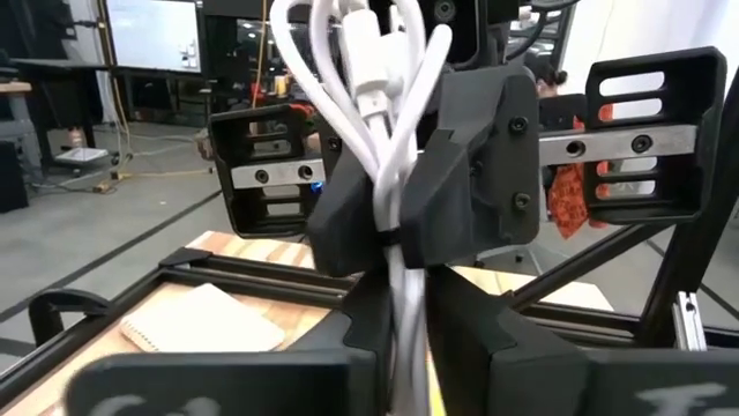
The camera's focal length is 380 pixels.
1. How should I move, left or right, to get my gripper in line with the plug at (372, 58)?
left
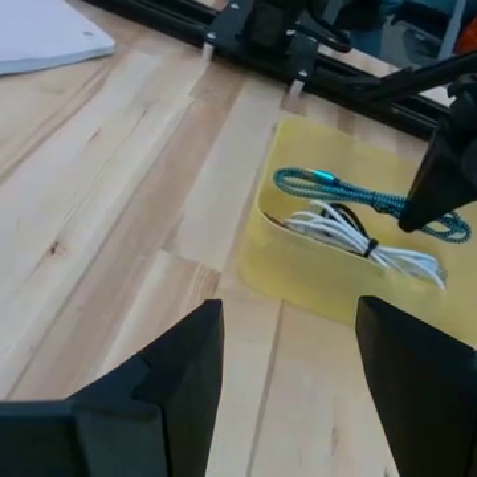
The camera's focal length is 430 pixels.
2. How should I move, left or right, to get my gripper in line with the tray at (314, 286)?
right
